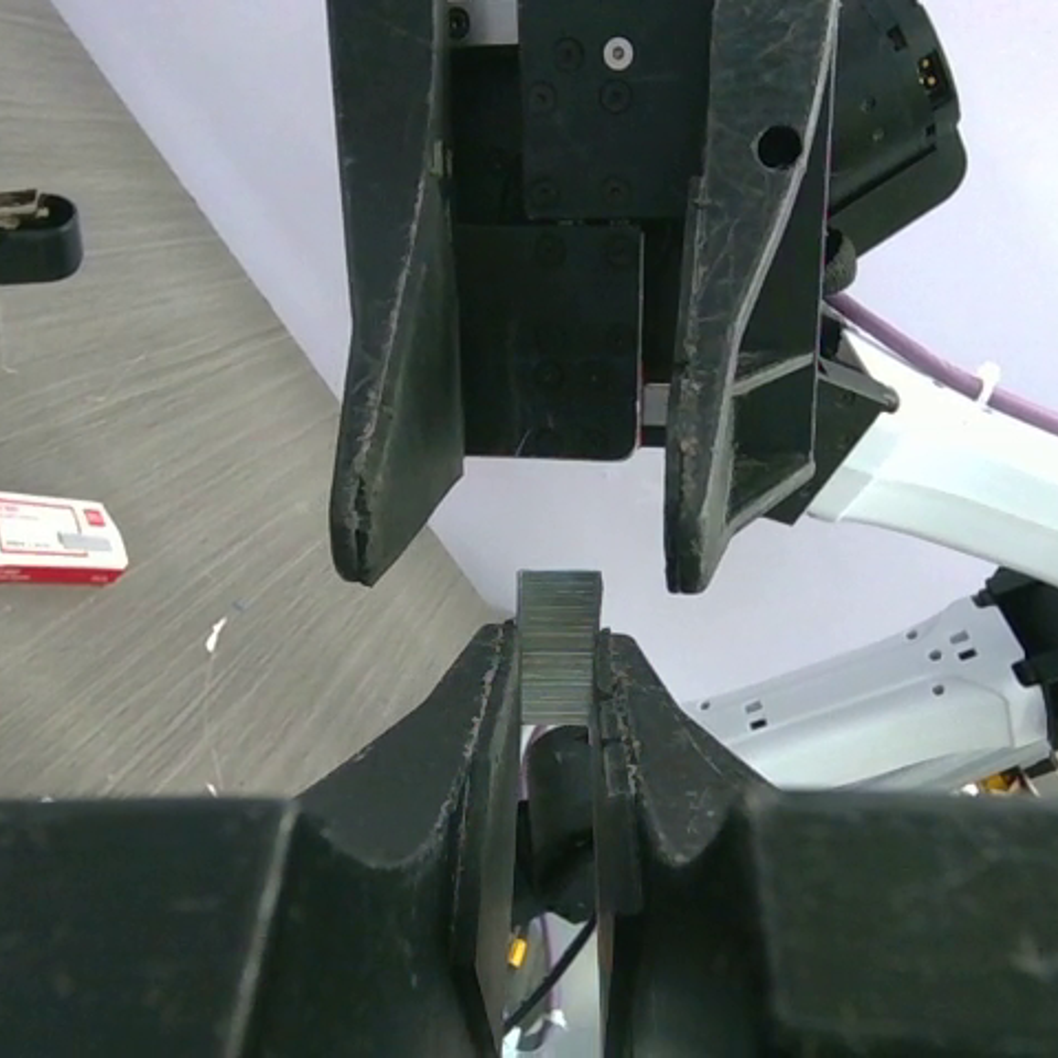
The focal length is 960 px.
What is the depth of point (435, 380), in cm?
16.8
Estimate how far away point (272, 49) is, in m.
0.694
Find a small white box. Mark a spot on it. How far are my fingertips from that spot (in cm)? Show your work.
Where the fingertips would meet: pixel (549, 649), depth ≈ 14.9 cm
Small white box: pixel (38, 538), depth ≈ 41.4 cm
Forward = object depth - fingertip depth = 41.4 - 14.9 = 26.5 cm
Right of the fingertips ≈ -22.8 cm
Down from the fingertips ≈ -1.6 cm
Straight-line distance = √(forward² + right² + down²) = √(26.5² + (-22.8)² + (-1.6)²) = 35.0 cm
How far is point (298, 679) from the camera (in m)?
0.541
